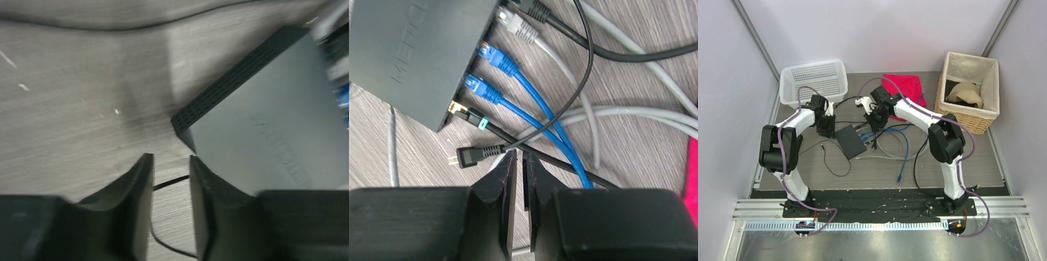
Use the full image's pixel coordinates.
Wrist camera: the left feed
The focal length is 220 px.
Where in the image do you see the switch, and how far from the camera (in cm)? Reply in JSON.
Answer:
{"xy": [275, 125], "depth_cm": 15.2}

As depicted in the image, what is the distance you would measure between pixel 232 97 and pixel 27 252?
12.4 cm

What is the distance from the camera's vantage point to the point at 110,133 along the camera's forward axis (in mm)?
157

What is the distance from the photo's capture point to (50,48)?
0.404 ft

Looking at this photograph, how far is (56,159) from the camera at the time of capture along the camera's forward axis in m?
0.16

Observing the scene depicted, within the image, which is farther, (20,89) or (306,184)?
(306,184)

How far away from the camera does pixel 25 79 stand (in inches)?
5.06

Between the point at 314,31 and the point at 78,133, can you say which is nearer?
the point at 314,31

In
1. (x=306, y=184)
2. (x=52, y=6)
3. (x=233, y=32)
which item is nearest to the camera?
(x=52, y=6)

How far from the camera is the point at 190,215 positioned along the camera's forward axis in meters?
0.22

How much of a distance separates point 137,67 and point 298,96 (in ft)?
0.35

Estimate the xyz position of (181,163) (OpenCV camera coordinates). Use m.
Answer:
(0.006, 0.027, 0.184)

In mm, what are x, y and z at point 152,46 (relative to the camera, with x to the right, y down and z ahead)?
(-14, -51, 133)

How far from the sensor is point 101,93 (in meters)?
0.14

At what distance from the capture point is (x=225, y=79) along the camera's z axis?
0.14 m

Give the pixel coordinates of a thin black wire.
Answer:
[171,182]

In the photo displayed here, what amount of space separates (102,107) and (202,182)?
89mm

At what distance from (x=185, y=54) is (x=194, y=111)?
0.122ft

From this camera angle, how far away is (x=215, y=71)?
0.15m
